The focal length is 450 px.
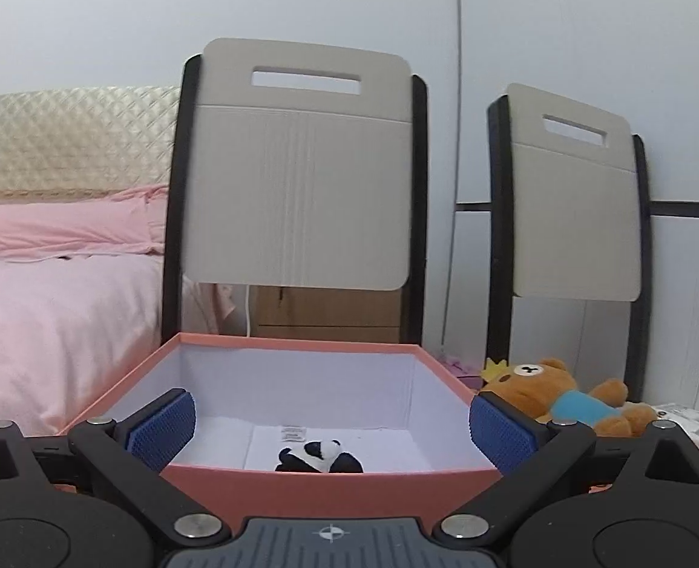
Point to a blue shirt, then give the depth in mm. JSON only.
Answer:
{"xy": [567, 400], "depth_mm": 417}

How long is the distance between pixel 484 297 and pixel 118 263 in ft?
3.466

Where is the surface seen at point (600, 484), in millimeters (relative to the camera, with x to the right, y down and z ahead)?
(58, 45, 85)

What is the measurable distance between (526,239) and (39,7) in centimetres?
174.2

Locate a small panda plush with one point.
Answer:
[319,457]

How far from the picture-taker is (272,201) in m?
0.563

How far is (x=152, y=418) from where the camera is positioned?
0.111 metres

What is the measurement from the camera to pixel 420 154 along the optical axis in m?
0.598

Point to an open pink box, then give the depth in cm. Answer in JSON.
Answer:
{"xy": [336, 489], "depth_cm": 22.5}

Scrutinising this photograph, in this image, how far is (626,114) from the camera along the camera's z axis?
0.753 metres

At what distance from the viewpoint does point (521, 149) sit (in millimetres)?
630

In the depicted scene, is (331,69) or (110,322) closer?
(110,322)

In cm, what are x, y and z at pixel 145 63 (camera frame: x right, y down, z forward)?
(-66.5, -73.2, 125.9)

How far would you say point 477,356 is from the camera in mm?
1382

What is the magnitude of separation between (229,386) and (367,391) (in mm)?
174

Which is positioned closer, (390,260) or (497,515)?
(497,515)

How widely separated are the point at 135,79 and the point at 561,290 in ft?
4.496

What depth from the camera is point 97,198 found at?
1.183 meters

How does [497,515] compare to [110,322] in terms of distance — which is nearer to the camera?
[497,515]

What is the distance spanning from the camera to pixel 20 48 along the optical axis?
112.7 centimetres
